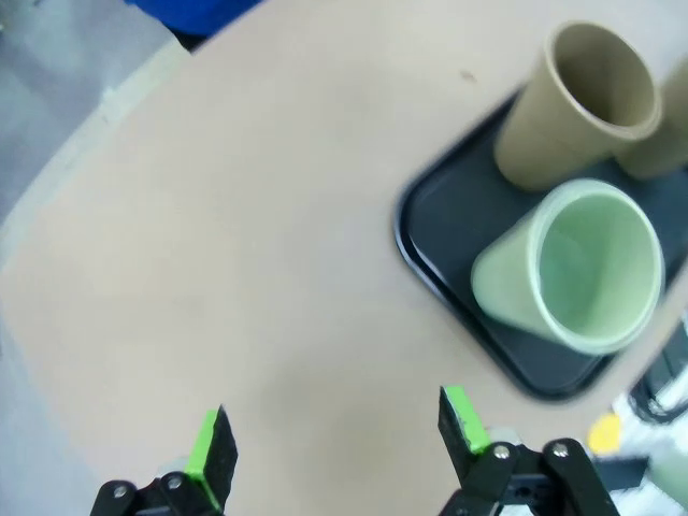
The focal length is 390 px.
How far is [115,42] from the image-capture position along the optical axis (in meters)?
1.40

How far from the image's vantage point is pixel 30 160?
1.36 metres

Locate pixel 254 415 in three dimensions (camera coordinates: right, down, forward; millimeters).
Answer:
(-80, 135, 325)

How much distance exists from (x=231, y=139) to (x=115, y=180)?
0.453 ft

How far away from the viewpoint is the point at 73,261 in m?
0.35

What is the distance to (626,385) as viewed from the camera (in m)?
0.30

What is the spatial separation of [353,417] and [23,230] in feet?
5.85

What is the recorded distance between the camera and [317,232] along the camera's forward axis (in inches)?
13.21

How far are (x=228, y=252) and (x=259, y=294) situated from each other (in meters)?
0.05

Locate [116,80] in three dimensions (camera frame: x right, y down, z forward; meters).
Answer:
(-0.997, -0.805, 1.374)

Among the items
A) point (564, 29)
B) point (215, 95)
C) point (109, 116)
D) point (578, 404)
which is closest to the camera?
point (564, 29)

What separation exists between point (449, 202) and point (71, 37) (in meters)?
2.16

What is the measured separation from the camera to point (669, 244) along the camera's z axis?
0.30 m

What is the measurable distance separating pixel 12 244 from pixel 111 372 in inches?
64.08

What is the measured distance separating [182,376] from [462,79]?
39.0cm

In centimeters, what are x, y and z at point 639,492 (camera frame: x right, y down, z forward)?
(45.5, 35.3, 40.0)

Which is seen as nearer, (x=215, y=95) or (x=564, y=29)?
(x=564, y=29)

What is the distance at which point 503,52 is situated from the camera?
13.48 inches

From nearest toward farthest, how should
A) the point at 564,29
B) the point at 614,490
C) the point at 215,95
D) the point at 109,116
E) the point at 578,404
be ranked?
the point at 564,29
the point at 578,404
the point at 215,95
the point at 614,490
the point at 109,116

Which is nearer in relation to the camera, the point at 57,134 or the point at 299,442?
the point at 299,442

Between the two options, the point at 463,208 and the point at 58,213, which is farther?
the point at 58,213

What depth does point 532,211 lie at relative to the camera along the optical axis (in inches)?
12.59

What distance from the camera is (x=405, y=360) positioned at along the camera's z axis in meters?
0.32
